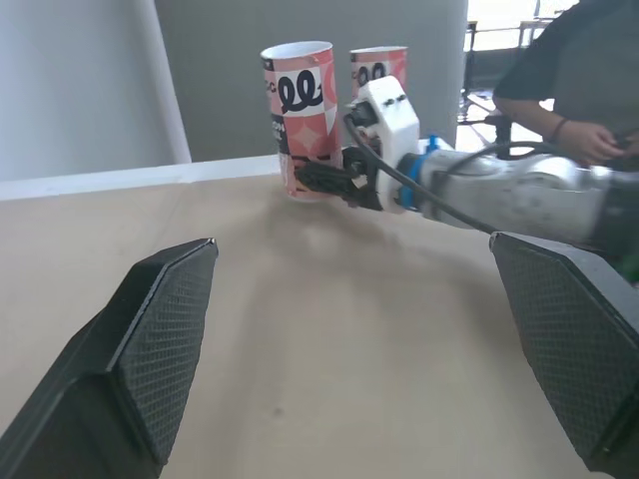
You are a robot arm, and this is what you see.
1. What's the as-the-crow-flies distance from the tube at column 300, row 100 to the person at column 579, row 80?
approx 0.815 m
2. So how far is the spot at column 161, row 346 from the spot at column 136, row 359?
Roughly 0.007 m in a straight line.
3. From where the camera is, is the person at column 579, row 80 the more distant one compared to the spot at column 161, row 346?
Yes
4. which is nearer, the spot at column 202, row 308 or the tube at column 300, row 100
The spot at column 202, row 308 is in front.
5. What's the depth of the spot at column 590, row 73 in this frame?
0.870 m or so.
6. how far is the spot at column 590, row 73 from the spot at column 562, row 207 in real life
They're about 0.833 m apart.
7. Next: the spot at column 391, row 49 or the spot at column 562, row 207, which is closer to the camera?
The spot at column 562, row 207 sits closer.
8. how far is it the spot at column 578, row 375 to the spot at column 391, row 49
approx 0.391 m
